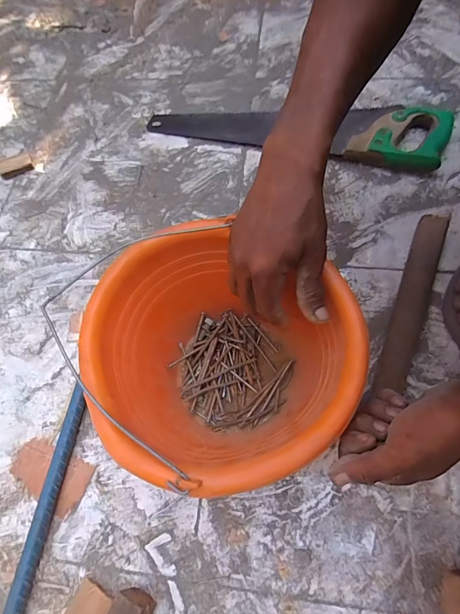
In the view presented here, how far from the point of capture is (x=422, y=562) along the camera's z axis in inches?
15.15

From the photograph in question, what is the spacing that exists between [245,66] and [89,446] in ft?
2.329

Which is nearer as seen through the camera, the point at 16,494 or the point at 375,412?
the point at 375,412

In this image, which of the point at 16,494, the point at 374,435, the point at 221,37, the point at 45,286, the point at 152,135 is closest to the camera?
the point at 374,435

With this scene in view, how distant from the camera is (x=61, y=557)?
16.26 inches

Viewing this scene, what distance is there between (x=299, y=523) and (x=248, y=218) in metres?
0.338

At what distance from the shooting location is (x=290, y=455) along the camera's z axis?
0.292 metres

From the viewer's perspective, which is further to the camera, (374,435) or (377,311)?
(377,311)

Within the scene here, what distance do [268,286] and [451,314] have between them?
31.0 cm

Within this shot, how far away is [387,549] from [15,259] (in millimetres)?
639

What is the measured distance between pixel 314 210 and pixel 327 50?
0.123 m

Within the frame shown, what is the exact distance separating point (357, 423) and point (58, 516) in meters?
0.360

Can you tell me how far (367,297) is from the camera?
0.507m

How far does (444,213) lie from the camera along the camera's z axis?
551 millimetres

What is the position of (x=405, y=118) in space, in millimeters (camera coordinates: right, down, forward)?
(283, -303, 591)

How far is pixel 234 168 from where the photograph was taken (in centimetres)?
61.8

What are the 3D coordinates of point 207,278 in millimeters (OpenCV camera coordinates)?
(-27, -34, 437)

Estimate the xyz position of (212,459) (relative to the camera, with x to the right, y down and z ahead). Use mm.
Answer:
(-15, 134, 323)

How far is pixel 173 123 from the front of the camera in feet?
2.207

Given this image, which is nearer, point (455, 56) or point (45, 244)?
point (45, 244)

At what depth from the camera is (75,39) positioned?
790 mm

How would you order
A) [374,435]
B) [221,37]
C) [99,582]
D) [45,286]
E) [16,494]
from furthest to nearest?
1. [221,37]
2. [45,286]
3. [16,494]
4. [99,582]
5. [374,435]

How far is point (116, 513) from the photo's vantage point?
1.404ft
